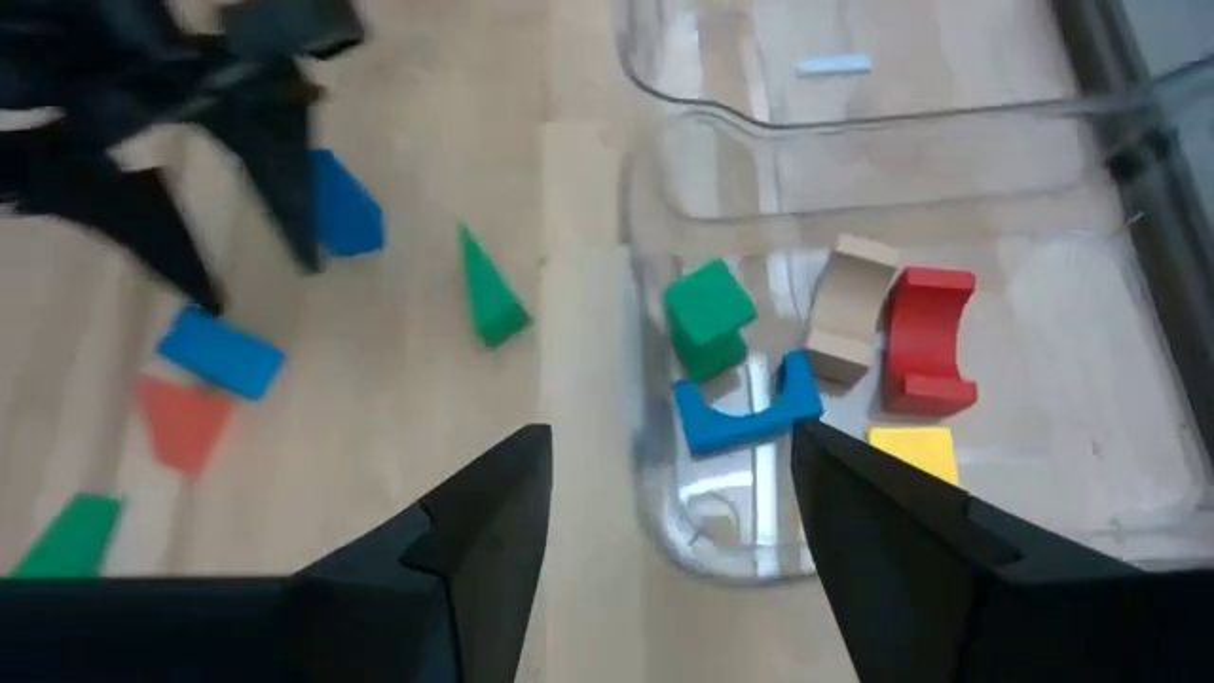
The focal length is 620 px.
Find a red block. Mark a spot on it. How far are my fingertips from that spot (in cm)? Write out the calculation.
Where the fingertips would meet: at (670, 448), depth ~ 10.9 cm
Red block: at (930, 389), depth ~ 25.5 cm
Ahead = object depth - fingertip depth = 25.5 - 10.9 = 14.6 cm
Right of the fingertips ~ 12.2 cm
Down from the fingertips ~ 0.1 cm
Total distance = sqrt(ahead**2 + right**2 + down**2) = sqrt(14.6**2 + 12.2**2 + 0.1**2) = 19.0 cm
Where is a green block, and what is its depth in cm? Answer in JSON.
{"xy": [65, 556], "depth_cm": 30.4}
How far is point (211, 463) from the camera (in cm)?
31.9
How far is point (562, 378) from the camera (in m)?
0.31
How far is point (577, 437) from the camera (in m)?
0.30
